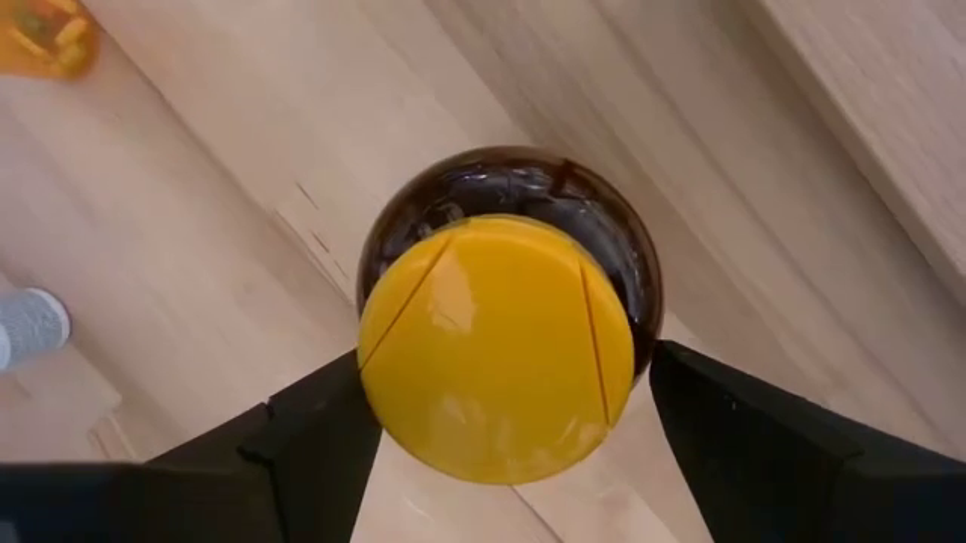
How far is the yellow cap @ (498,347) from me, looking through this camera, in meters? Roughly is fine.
0.08 m
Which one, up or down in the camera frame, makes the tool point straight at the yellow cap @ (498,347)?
up
